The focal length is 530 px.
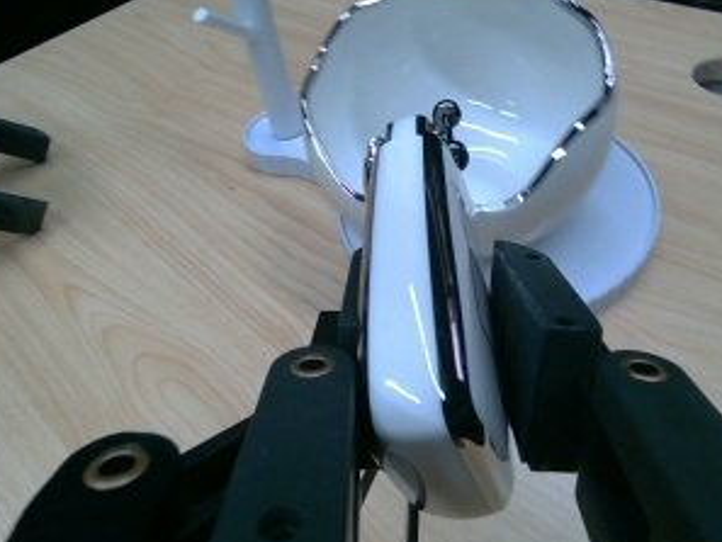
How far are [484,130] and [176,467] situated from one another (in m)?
0.247

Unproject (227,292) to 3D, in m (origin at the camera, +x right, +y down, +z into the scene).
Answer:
(-0.069, 0.011, 0.284)

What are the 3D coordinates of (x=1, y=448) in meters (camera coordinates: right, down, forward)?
(-0.160, 0.079, 0.249)

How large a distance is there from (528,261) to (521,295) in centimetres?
1.3

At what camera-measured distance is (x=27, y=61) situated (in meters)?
0.510

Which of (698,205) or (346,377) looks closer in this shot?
(346,377)

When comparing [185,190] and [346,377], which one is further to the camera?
[185,190]

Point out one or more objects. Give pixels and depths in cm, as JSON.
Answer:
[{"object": "post", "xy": [266, 49], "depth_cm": 29.8}]

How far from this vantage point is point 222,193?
338 mm

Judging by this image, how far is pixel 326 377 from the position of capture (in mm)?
72

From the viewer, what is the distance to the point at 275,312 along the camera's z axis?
270 mm

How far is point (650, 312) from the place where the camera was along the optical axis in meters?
0.232

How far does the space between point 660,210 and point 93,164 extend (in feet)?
1.191

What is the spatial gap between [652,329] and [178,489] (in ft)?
0.734

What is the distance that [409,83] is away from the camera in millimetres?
284

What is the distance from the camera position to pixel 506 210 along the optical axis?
0.631ft

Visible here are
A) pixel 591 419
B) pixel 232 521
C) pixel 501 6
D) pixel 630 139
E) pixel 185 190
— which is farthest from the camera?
pixel 185 190

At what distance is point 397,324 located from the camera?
7.8 cm
